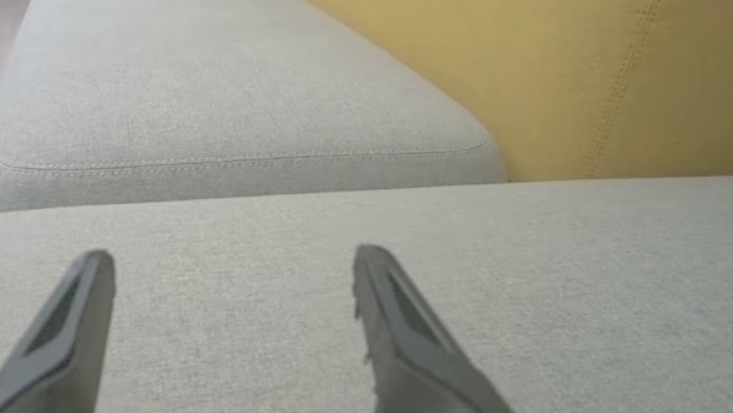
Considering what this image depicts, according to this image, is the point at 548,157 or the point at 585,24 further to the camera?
the point at 548,157

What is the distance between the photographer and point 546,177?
73.0cm

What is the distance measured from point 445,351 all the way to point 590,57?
63.4 centimetres

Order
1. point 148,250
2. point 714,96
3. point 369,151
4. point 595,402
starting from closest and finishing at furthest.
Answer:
point 595,402
point 148,250
point 369,151
point 714,96

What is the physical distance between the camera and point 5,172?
49.1 centimetres

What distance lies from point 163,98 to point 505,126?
40.1 cm

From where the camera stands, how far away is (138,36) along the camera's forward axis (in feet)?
2.474

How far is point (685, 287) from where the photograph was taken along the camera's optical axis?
37.8cm

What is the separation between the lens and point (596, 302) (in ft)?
1.141

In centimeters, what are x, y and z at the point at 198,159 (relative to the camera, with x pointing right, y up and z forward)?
(-15.5, 4.4, 54.7)

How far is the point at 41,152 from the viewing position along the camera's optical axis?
0.505 m

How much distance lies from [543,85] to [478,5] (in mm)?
157

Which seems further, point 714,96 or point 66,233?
point 714,96

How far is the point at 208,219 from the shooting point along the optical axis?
38.2 cm

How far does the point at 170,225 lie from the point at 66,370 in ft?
1.018

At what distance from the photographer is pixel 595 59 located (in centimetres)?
65.8

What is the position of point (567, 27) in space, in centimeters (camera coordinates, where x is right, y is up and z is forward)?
(19.9, 18.2, 67.6)

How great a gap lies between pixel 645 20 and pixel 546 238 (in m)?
0.317

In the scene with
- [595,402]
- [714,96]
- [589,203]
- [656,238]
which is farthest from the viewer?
[714,96]

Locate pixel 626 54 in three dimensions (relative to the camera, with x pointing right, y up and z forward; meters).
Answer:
(0.241, 0.145, 0.640)

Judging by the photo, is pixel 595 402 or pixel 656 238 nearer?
pixel 595 402

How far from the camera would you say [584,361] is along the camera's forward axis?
303 mm

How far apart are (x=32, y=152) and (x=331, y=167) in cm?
28.1
